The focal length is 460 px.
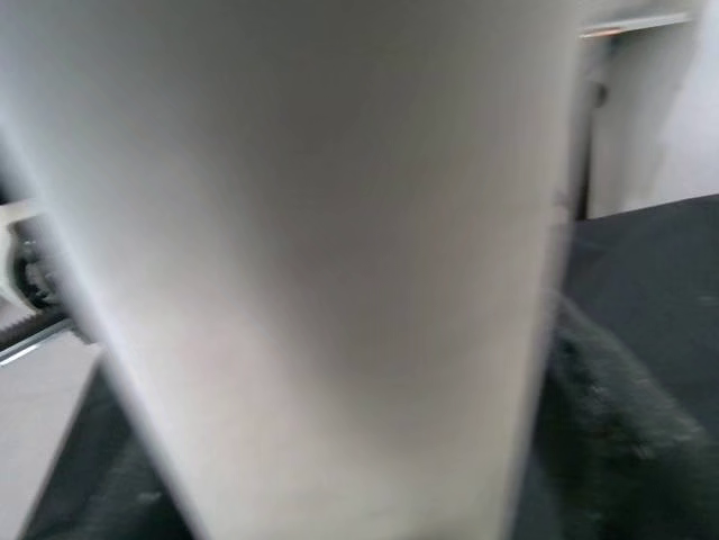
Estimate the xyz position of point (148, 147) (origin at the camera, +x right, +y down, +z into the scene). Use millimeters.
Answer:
(-19, -11, 42)

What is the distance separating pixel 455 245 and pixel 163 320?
0.033 meters

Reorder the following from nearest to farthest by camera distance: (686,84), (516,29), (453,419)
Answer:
(516,29), (453,419), (686,84)

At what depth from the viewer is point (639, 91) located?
0.843 metres

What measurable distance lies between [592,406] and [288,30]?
0.059 meters

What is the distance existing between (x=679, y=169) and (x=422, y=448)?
0.945 meters

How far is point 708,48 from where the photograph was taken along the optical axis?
0.728m

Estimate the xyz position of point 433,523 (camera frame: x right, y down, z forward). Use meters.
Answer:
(0.011, 0.038, 0.067)

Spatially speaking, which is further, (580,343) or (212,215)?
(580,343)

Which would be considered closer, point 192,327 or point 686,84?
point 192,327

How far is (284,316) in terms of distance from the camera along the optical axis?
0.052m

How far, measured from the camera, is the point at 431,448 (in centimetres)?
6.2

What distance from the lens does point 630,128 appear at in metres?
0.879

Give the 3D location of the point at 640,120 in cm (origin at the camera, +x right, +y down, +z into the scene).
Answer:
(53.4, -27.2, 85.3)

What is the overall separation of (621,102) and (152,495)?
102.1 centimetres

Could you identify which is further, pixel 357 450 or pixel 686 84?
pixel 686 84

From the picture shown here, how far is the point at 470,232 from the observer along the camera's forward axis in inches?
1.87

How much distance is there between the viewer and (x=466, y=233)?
4.8 centimetres

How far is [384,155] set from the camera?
0.045 metres

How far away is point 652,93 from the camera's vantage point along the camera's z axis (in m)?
0.820

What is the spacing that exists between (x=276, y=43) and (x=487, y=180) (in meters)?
0.024

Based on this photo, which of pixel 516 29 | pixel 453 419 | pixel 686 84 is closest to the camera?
pixel 516 29
